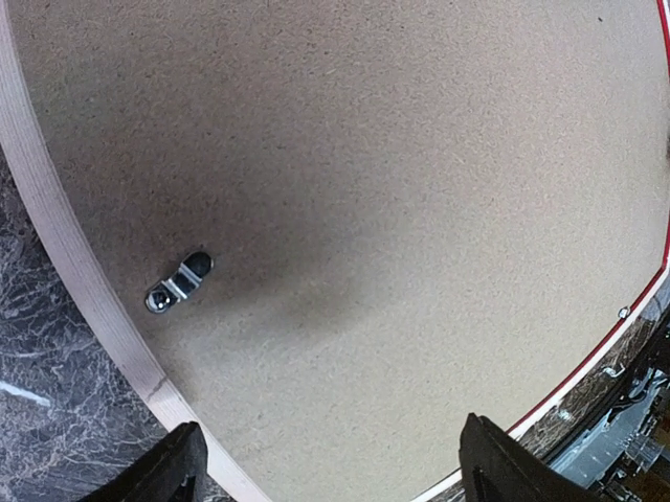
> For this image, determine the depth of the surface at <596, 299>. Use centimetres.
22.4 centimetres
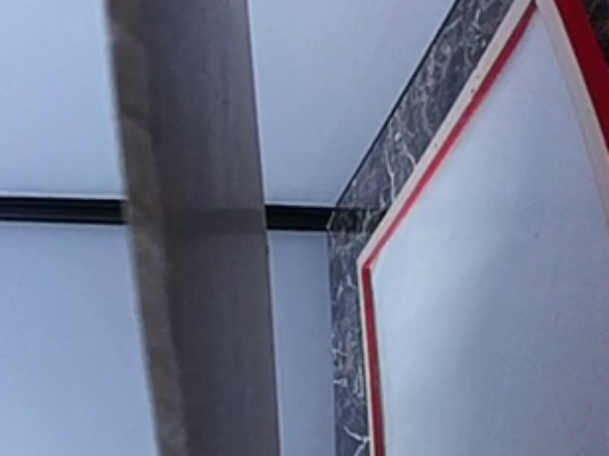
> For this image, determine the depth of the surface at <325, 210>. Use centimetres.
101.1 centimetres
